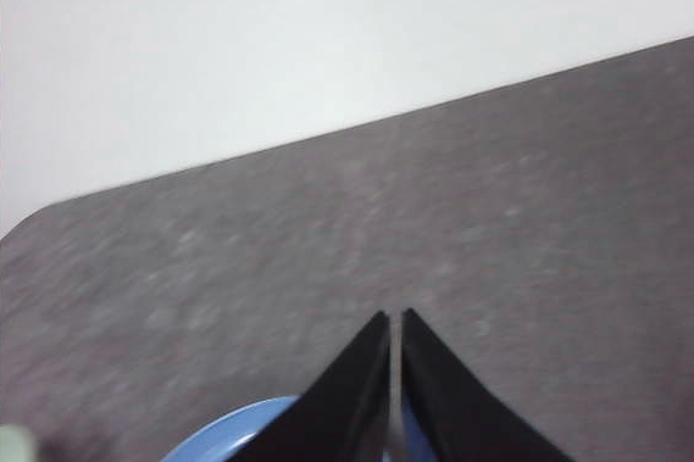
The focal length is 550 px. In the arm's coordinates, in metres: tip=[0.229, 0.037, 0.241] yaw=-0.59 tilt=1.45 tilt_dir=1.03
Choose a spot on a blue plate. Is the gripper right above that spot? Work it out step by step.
Blue plate: pixel (218, 446)
Where the gripper would land: below the picture
Gap right in the picture ~ -0.211 m
Gap up in the picture ~ 0.166 m
Picture right, in the arm's axes = (cos(yaw), sin(yaw)) = (cos(-0.59), sin(-0.59)) = (0.831, -0.556)
Picture up, in the arm's axes = (-sin(yaw), cos(yaw)) = (0.556, 0.831)
Move = gap right * picture right + gap up * picture up = -0.211 * (0.831, -0.556) + 0.166 * (0.556, 0.831) = (-0.083, 0.255) m
Goal = tip + move = (0.229, 0.037) + (-0.083, 0.255) = (0.146, 0.292) m
Distance to move = sqrt((-0.083)**2 + 0.255**2) = 0.268 m
Lined up (within 0.02 m)? 0.268 >= 0.02, so no
